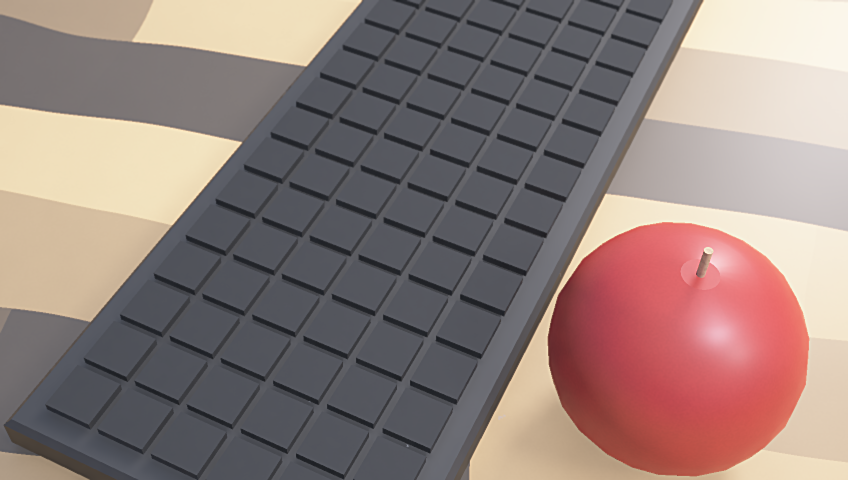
line length the spot at pixel (408, 346) to the keyboard at (366, 251) = 0.042 meters
depth to the keyboard at (366, 251) = 0.378 meters
the spot at pixel (466, 383) z distance from camera = 0.346 meters
distance from camera to the spot at pixel (404, 9) = 0.465 meters
Euclidean distance the spot at pixel (802, 414) to the spot at pixel (534, 54) = 0.176 meters
distance from camera to the spot at pixel (758, 110) = 0.456 meters
the spot at pixel (802, 414) or the spot at pixel (534, 54) farther away = The spot at pixel (534, 54)
distance between the spot at pixel (466, 383) and the spot at pixel (579, 237) = 0.079 meters
